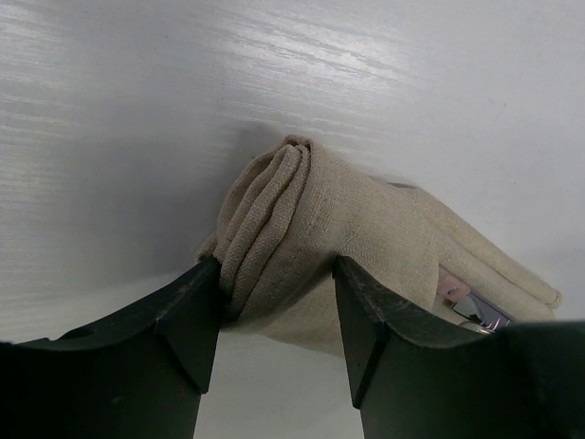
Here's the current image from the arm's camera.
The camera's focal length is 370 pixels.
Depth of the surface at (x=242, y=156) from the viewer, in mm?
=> Looks like 141 mm.
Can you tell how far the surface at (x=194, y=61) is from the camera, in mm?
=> Estimated at 121 mm.
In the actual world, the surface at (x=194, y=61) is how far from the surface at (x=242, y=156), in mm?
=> My estimate is 37 mm.
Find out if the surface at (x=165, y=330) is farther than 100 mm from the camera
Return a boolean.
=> false
